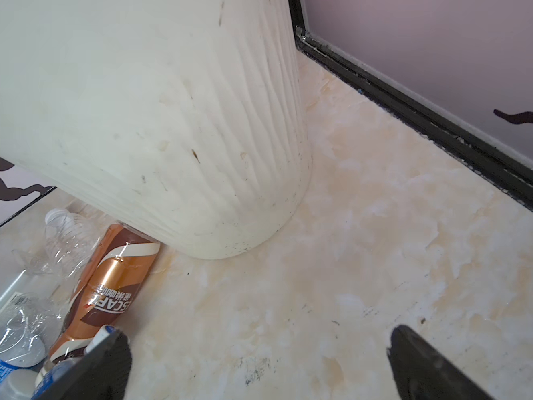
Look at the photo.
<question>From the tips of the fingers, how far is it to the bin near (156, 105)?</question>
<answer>about 10.7 cm</answer>
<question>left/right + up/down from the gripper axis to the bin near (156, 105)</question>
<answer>left by 4.8 cm; up by 6.2 cm</answer>
